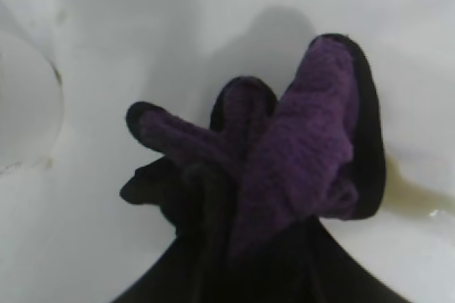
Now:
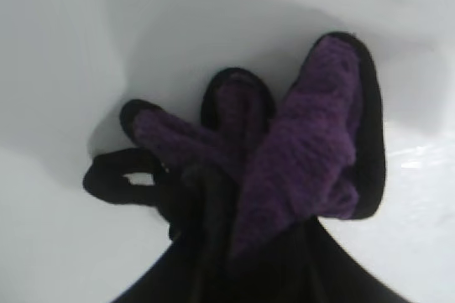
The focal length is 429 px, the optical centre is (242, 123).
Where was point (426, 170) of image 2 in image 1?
out of view
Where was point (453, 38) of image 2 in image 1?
out of view
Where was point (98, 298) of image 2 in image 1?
out of view
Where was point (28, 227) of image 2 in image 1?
out of view
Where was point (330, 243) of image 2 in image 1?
on the gripper
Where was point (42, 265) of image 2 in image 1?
out of view
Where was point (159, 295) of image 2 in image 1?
on the gripper
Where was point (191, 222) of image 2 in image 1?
on the gripper
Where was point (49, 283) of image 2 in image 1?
out of view
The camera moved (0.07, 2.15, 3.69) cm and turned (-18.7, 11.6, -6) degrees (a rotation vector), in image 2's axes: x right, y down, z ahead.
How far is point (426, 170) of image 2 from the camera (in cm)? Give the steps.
Match in image 1: out of view, so can't triangulate
Estimated depth ≈ 13.5 cm
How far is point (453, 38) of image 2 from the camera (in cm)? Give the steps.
Match in image 1: out of view, so can't triangulate
Estimated depth ≈ 11.9 cm
